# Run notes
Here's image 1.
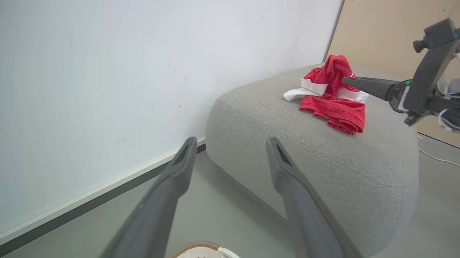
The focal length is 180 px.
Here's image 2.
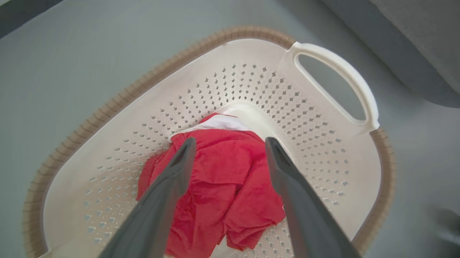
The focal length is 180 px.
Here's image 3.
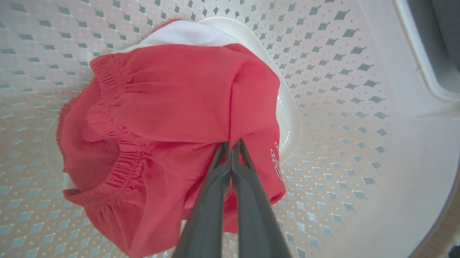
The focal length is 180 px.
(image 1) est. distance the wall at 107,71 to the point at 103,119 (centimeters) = 12.4
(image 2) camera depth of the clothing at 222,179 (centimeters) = 23.3
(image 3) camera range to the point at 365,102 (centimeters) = 12.6
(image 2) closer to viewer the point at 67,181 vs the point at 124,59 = point at 67,181
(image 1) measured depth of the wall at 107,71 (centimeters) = 40.6
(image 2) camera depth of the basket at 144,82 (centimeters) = 15.0
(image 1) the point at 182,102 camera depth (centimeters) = 60.3
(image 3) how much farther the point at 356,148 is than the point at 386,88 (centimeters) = 2.5
